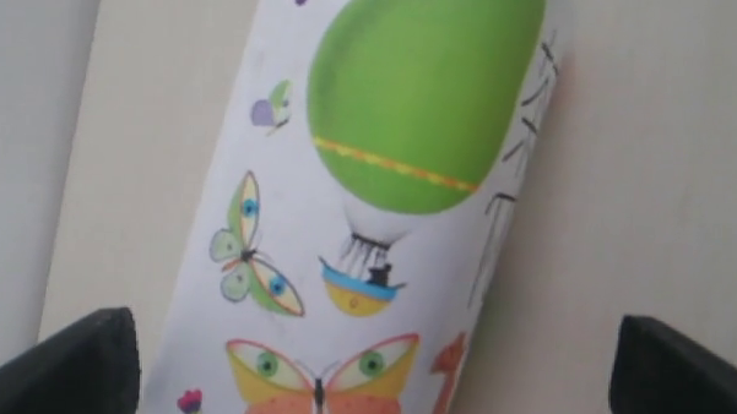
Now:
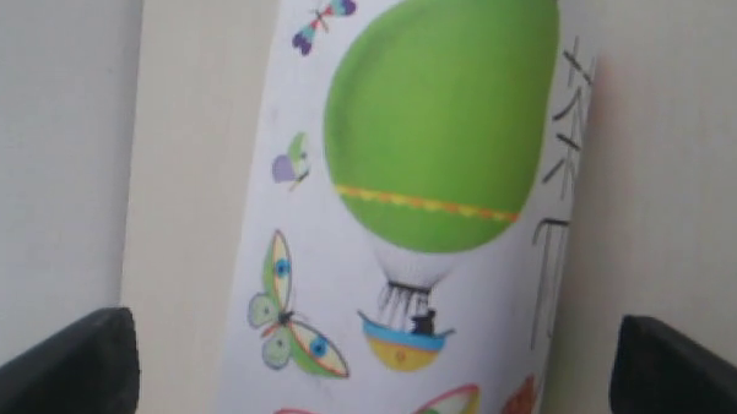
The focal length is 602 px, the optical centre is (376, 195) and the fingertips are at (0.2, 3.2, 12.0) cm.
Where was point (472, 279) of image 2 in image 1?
[429, 241]
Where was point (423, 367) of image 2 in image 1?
[373, 314]
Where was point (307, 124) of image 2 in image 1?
[292, 73]
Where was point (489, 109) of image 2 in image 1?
[469, 87]
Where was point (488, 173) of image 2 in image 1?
[458, 145]
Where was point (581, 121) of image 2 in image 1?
[543, 108]
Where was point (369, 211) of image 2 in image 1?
[343, 166]
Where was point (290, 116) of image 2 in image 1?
[275, 63]
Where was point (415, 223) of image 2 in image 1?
[384, 183]
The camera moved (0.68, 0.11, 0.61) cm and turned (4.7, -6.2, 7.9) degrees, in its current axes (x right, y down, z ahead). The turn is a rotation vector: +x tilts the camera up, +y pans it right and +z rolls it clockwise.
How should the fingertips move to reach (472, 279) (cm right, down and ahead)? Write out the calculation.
In image 1: (429, 241)
Lens distortion: small
Without the rotation = (429, 241) rotated by (-4.7, 6.2, -7.9) degrees = (506, 280)
Parallax in x = 506 − 472 = 34 px
Pixels from centre = 506 − 376 = 130 px
Depth = (focal length × move right − pixels from centre × move ahead) / parallax = (602 × 0.68 − 130 × 0.61) / 34 = (409.36 − 79.3) / 34 = 330.06 / 34 = 9.7 cm
Right of the camera = (x − centre x) × depth / focal length = (472 − 376) × 9.7 / 602 = 1.5 cm
Down from the camera = (y − centre y) × depth / focal length = (279 − 195) × 9.7 / 602 = 1.4 cm
Offset = (right, down, depth) − fingertips = (1.5, 1.4, 9.7) − (0.2, 3.2, 12.0) = (1.3, -1.8, -2.3) cm
Between the fingers? no
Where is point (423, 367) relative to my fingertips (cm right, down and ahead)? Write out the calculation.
In image 1: (373, 314)
Lens distortion: small
Without the rotation = (373, 314) rotated by (-4.7, 6.2, -7.9) degrees = (459, 362)
Parallax in x = 459 − 423 = 36 px
Pixels from centre = 459 − 376 = 83 px
Depth = (focal length × move right − pixels from centre × move ahead) / parallax = (602 × 0.68 − 83 × 0.61) / 36 = (409.36 − 50.63) / 36 = 358.73 / 36 = 10.0 cm
Right of the camera = (x − centre x) × depth / focal length = (423 − 376) × 10.0 / 602 = 0.8 cm
Down from the camera = (y − centre y) × depth / focal length = (367 − 195) × 10.0 / 602 = 2.9 cm
Offset = (right, down, depth) − fingertips = (0.8, 2.9, 10.0) − (0.2, 3.2, 12.0) = (0.6, -0.3, -2.0) cm
Between the fingers? maybe
